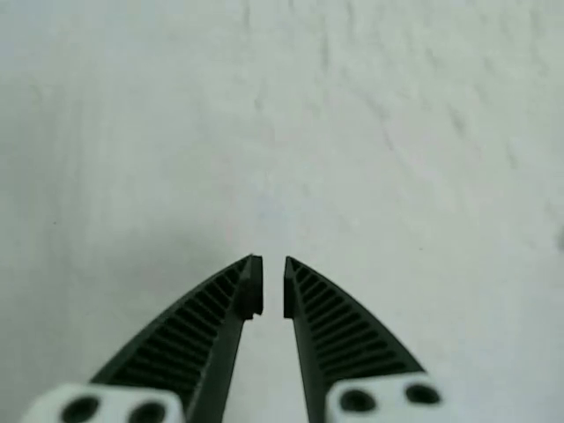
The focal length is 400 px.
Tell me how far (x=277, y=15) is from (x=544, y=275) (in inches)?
6.56

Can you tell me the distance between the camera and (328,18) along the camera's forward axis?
0.192 metres

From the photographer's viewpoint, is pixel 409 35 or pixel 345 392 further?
pixel 409 35

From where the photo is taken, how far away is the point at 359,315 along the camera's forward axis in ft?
0.320

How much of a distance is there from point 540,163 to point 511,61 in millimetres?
49

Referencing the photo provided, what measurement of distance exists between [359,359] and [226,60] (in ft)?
0.506

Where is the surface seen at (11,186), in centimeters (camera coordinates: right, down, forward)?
(-12.4, -1.2, 18.3)

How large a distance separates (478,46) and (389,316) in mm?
130

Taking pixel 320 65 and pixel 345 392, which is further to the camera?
pixel 320 65

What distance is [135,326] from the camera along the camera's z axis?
6.61 inches

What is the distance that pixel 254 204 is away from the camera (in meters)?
0.176

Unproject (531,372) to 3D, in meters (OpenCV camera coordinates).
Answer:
(0.099, 0.064, 0.158)

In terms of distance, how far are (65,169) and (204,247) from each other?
0.074m

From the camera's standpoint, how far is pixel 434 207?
0.172 m

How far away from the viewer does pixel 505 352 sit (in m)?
0.160

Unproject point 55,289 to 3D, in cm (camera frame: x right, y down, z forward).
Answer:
(-9.7, 3.3, 17.2)

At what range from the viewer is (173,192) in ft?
0.585

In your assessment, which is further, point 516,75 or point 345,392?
point 516,75

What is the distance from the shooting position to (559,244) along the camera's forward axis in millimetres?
166

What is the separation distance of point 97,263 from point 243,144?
0.082m

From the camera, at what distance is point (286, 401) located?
15.9cm
